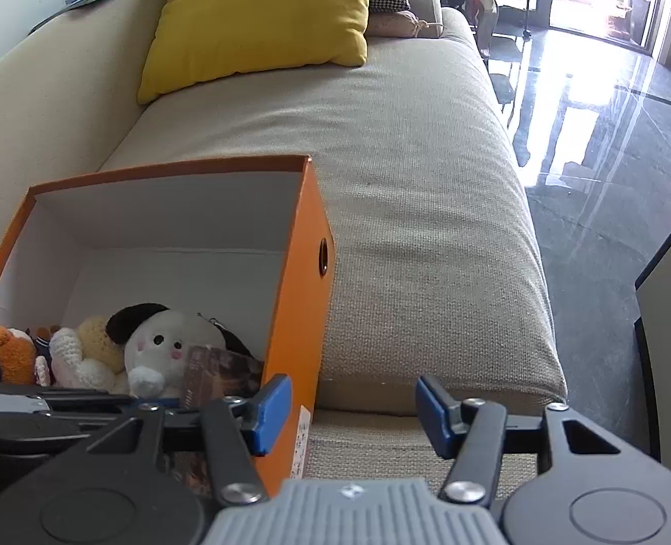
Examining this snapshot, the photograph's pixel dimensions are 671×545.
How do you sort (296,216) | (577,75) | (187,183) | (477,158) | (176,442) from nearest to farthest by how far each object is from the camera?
(176,442) → (296,216) → (187,183) → (477,158) → (577,75)

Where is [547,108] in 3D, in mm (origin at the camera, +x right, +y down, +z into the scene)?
(743, -599, 1101)

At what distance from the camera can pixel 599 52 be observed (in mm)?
1393

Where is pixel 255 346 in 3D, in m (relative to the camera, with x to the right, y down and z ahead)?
(-0.063, 0.057, 0.285)

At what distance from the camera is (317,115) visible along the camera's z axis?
459 mm

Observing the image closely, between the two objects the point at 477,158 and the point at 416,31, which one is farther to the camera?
the point at 416,31

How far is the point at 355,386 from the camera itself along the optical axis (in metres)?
0.278

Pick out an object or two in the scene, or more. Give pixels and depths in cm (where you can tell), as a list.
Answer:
- photo card box (219, 372): 22.0 cm
- orange box (305, 276): 23.0 cm
- yellow cushion (260, 17): 52.6 cm
- orange plush (8, 354)
- beige sofa (412, 205): 35.6 cm

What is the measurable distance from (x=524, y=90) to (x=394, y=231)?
1.263 metres

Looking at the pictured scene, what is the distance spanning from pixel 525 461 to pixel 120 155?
2.210ft

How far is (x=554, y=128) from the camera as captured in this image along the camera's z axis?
103.2 centimetres

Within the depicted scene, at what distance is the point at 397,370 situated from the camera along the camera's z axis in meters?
0.276

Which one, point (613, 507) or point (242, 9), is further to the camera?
point (242, 9)

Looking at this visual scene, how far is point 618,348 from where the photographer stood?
1.973 feet

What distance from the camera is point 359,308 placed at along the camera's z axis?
0.301 metres

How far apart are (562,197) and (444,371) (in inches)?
32.34

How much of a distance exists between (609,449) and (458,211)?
0.316 meters

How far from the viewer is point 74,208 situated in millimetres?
293
